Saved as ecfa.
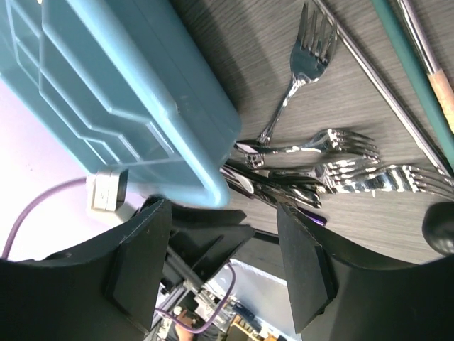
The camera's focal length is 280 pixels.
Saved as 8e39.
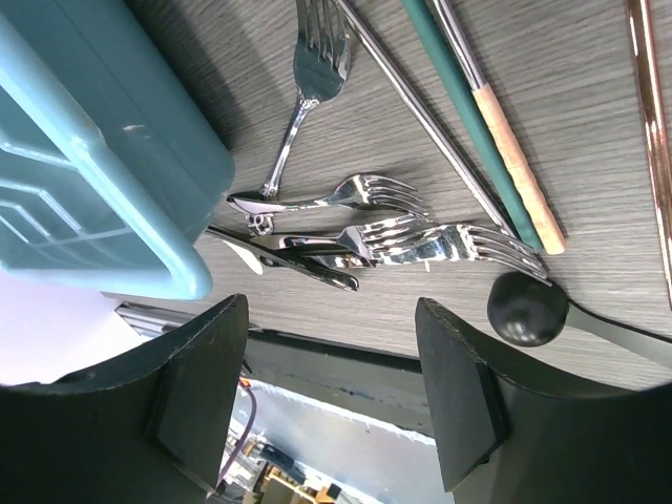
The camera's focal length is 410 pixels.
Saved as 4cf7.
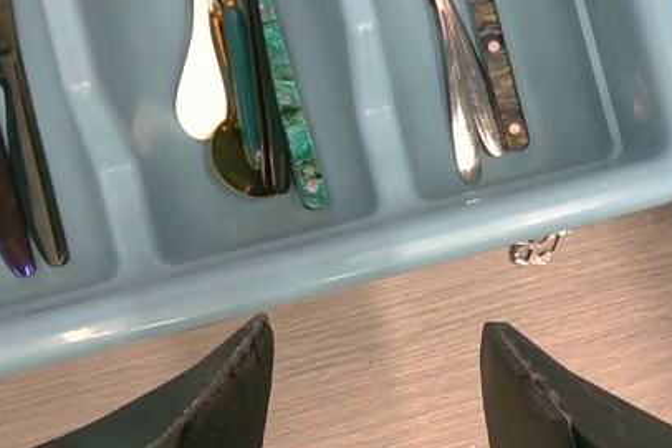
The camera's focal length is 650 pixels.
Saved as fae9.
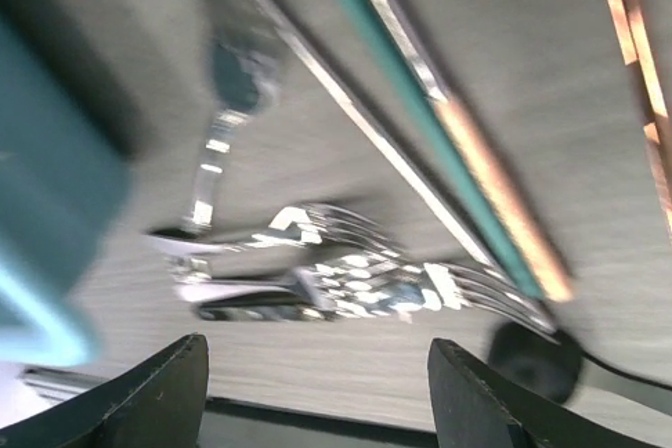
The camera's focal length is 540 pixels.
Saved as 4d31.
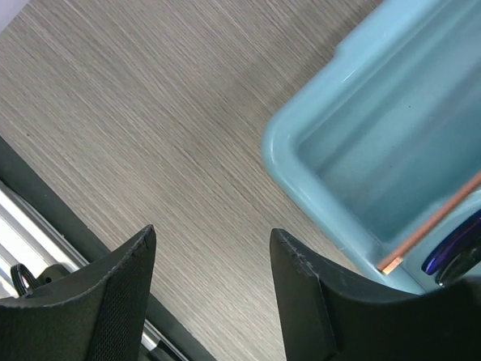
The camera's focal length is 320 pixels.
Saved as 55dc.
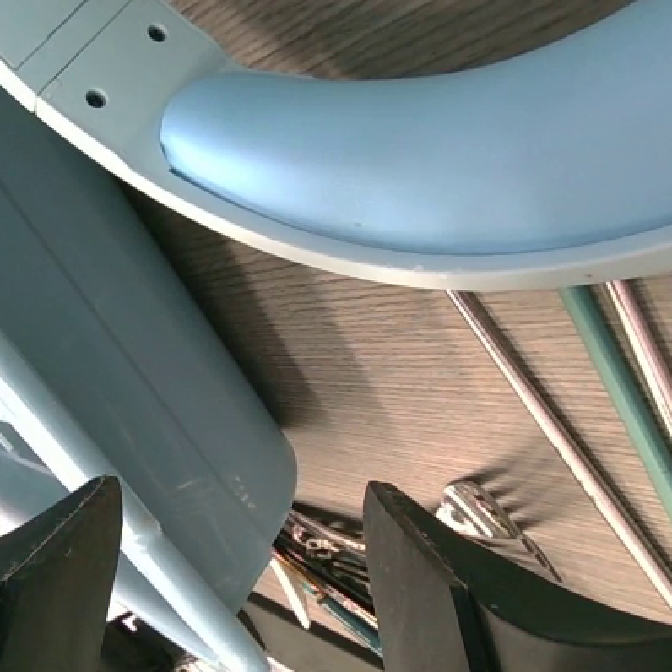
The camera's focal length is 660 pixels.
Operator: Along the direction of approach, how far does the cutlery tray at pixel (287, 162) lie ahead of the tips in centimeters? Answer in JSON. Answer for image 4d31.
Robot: {"answer_cm": 6}
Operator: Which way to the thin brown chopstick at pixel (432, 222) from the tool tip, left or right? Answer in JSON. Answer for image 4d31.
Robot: {"answer": "right"}
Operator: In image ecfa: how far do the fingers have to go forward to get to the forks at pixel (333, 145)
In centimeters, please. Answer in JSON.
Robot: {"answer_cm": 7}
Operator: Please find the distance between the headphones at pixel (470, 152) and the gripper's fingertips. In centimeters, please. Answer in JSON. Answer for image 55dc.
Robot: {"answer_cm": 8}
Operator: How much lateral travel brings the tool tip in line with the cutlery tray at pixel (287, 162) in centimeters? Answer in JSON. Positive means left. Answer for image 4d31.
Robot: {"left_cm": -4}
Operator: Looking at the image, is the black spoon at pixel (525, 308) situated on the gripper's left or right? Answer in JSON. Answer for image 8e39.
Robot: {"answer": "right"}
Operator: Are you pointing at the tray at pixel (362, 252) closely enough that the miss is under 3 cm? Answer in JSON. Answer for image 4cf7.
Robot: {"answer": false}
